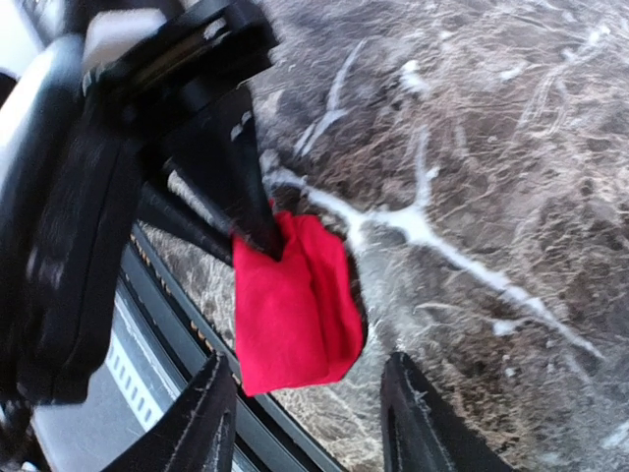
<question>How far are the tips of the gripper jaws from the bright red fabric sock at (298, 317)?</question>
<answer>5.2 cm</answer>
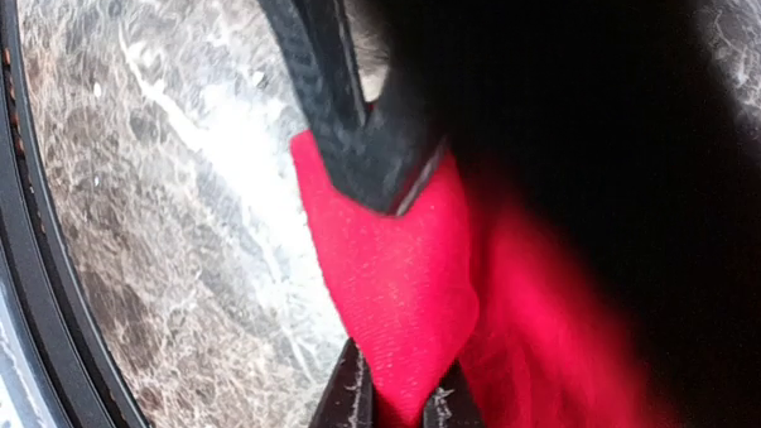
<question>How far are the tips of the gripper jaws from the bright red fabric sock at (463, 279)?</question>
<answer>1.8 cm</answer>
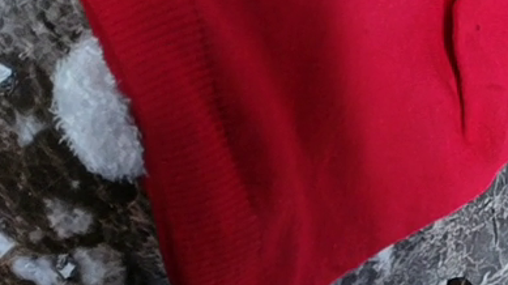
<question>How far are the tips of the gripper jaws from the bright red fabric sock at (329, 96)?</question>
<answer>3.9 cm</answer>
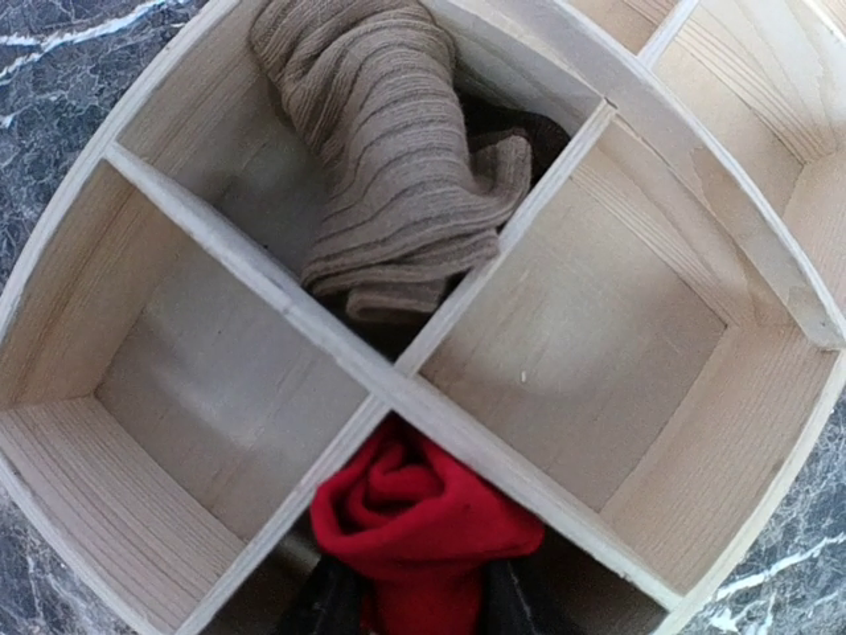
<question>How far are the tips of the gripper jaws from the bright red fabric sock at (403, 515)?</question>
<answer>3.4 cm</answer>
